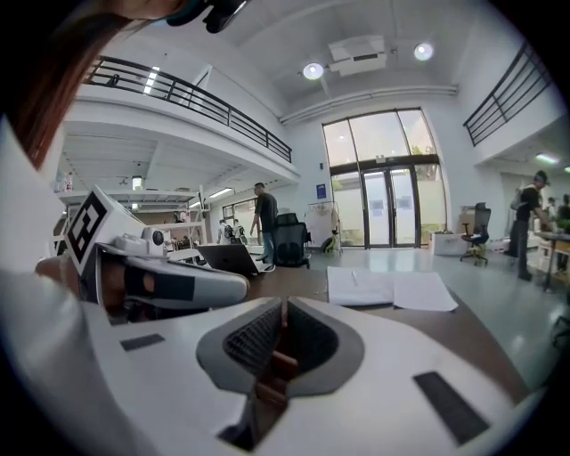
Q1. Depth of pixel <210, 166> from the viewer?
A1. About 8.9 ft.

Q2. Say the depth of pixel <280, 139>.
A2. About 12.3 ft.

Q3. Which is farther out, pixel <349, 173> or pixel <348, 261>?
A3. Pixel <349, 173>.

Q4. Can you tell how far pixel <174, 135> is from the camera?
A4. About 4.0 ft.

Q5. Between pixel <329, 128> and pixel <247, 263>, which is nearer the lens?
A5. Pixel <247, 263>.

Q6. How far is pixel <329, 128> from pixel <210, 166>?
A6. About 12.3 ft.

